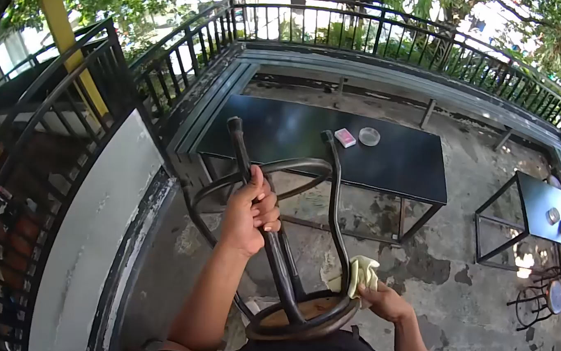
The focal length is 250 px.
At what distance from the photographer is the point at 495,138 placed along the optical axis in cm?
208.6

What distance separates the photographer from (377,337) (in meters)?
1.193

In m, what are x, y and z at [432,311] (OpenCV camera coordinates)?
(0.942, 0.856, 1.216)

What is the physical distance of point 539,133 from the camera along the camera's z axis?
4.917 ft

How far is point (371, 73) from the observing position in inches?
85.51

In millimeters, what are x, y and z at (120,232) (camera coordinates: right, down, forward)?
(-1004, 320, 1311)

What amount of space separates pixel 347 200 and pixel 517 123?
1.904m

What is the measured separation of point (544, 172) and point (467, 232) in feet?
5.171

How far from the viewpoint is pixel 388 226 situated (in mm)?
1581

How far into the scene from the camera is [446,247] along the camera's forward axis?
57.34 inches

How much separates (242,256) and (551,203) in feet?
6.517

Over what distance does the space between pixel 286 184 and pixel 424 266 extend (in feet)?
3.636

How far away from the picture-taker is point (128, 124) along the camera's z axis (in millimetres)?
1194

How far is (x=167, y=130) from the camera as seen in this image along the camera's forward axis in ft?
5.447

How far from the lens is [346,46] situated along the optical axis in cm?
215.7

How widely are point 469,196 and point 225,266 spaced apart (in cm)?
212.6

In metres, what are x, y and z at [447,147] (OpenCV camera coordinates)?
(1.538, -0.296, 1.989)
